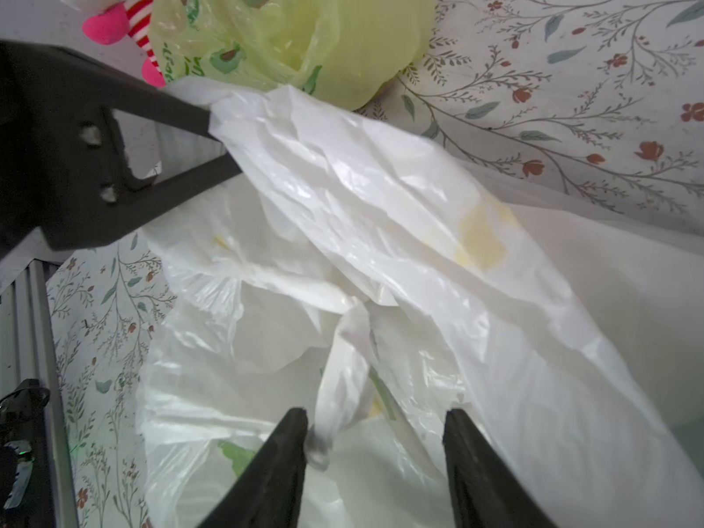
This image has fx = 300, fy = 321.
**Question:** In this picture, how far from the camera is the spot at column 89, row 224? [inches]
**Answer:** 4.6

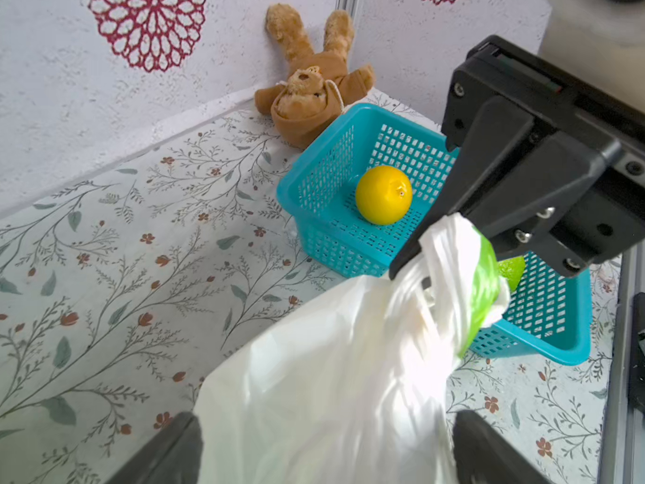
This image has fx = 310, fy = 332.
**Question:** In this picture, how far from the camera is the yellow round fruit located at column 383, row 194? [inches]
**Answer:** 17.2

